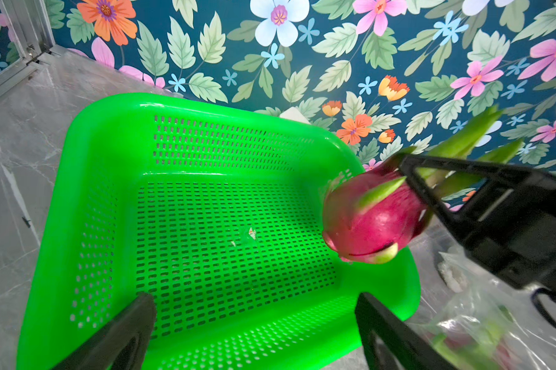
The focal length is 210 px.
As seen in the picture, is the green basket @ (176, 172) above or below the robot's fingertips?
above
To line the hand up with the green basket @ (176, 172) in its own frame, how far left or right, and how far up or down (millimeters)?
left 120 mm, down 34 mm
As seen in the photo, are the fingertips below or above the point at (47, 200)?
below
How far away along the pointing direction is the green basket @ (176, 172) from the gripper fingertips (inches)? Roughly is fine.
approx. 9 in
